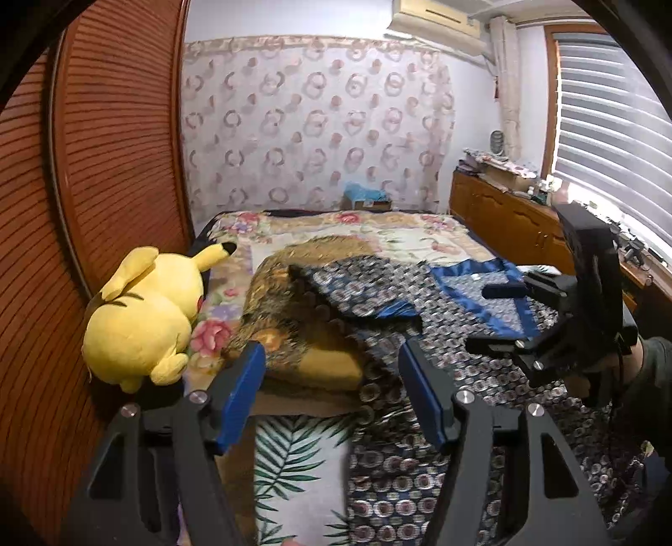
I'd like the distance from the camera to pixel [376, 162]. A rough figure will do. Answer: About 194 cm.
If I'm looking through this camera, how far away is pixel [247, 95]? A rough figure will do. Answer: The depth is 149 cm.
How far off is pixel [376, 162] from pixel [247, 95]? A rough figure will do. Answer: Close to 117 cm.
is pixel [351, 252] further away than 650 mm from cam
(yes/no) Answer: No.
